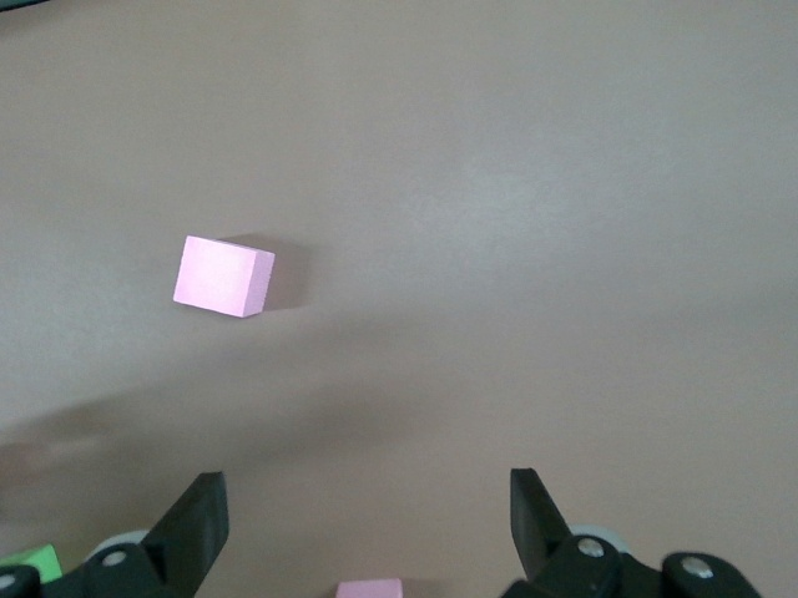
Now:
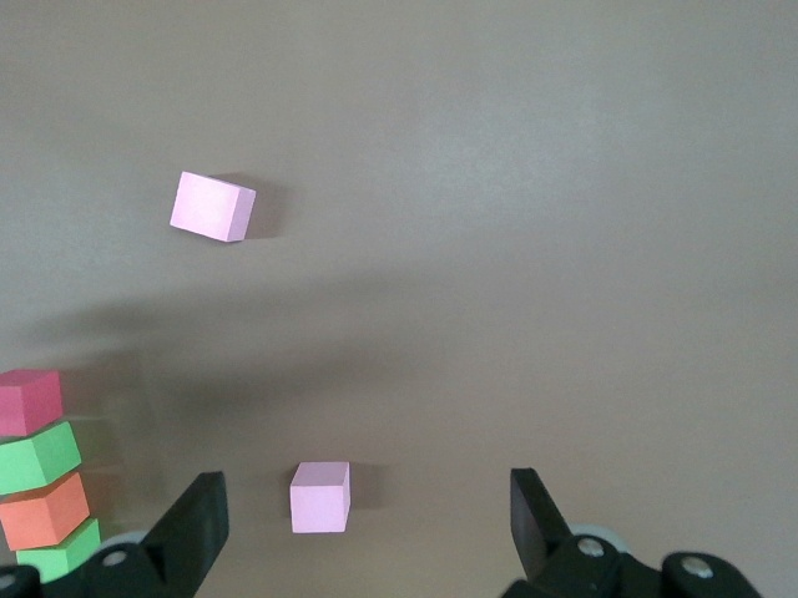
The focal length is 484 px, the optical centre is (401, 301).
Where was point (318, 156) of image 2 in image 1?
[347, 208]
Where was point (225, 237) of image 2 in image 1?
[240, 311]
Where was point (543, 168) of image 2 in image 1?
[614, 206]
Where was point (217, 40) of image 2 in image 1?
[225, 85]
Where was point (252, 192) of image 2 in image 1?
[270, 255]
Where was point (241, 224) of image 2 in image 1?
[258, 294]
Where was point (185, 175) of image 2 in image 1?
[190, 239]
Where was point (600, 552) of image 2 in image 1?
on the gripper
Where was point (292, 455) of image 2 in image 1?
[328, 573]
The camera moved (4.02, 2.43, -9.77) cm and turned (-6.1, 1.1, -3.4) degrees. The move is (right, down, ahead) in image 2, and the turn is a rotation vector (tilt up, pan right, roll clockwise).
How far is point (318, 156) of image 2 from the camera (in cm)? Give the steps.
Same point in image 1: (347, 208)
Lens distortion: small
With the camera's turn undone = (347, 208) rotated by (6.1, -1.1, 3.4) degrees = (343, 150)
Disparity in x = 343 - 318 = 25 px
Pixels from centre = 343 - 401 = -58 px
Depth = (focal length * move right - pixels from centre * move ahead) / disparity = (484 * 4.02 - (-58) * (-9.77)) / 25 = (1945.68 - 566.66) / 25 = 1379.02 / 25 = 55.2 cm
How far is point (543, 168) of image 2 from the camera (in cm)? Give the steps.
Same point in image 1: (614, 206)
Lens distortion: small
With the camera's turn undone = (614, 206) rotated by (6.1, -1.1, 3.4) degrees = (615, 165)
Disparity in x = 615 - 543 = 72 px
Pixels from centre = 615 - 401 = 214 px
Depth = (focal length * move right - pixels from centre * move ahead) / disparity = (484 * 4.02 - 214 * (-9.77)) / 72 = (1945.68 - (-2090.78)) / 72 = 4036.46 / 72 = 56.1 cm
